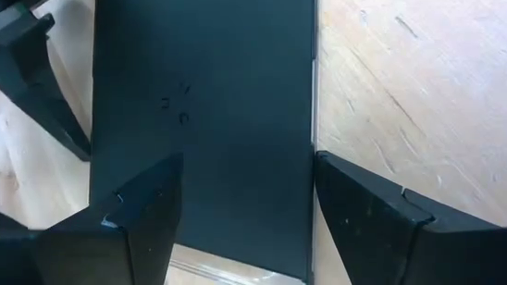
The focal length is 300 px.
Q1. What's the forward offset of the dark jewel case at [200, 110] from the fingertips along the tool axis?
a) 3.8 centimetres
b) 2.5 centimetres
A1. a) 3.8 centimetres

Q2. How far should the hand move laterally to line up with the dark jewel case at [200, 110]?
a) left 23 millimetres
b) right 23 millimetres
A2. a) left 23 millimetres

